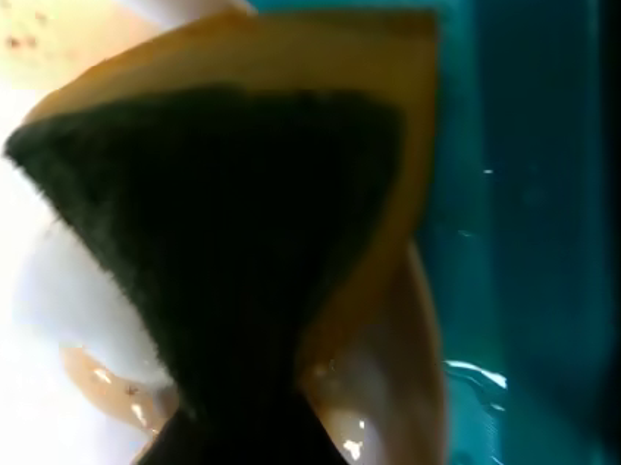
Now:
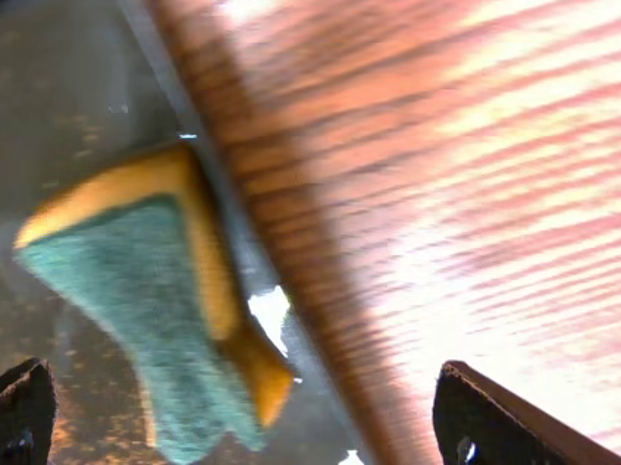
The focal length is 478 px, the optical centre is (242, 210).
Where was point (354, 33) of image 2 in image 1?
out of view
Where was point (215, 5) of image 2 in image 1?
out of view
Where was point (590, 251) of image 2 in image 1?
out of view
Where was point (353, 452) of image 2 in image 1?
out of view
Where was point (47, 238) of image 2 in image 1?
moved
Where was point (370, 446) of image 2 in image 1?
out of view
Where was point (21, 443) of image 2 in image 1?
on the gripper
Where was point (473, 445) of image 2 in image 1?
on the gripper
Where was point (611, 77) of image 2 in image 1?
out of view
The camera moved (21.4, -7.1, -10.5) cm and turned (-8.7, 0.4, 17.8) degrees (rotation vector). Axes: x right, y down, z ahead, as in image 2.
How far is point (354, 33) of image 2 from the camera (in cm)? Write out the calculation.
Same point in image 1: out of view, so can't triangulate
Depth: about 12.7 cm
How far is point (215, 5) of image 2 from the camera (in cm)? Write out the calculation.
Same point in image 1: out of view, so can't triangulate
Depth: about 12.7 cm
